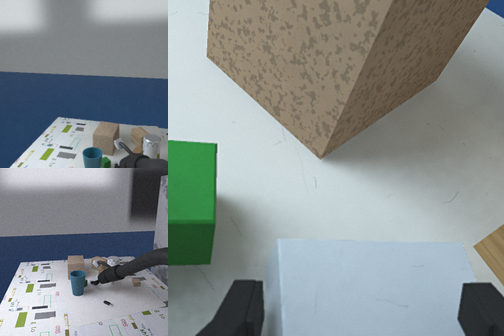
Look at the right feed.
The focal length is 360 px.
[request] How far does the point at [462, 45] sit from the box located at [365, 288] (inches)? Return JSON.
[reply] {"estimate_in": 10.5}
[request] How much farther off is the point at [353, 95] than the box located at [365, 288] (inches)? Return JSON.
[reply] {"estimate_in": 1.4}
[request] Checking: how far is the point at [200, 99] from the point at [353, 95] (inches)? Return JSON.
[reply] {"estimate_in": 3.2}
[request] Which object lies further away from the lens, the point at [462, 45] or the point at [271, 19]? Return JSON.
[reply] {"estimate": "point at [462, 45]"}
[request] Range to the point at [200, 99] (inches)? Return JSON.
[reply] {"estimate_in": 7.1}
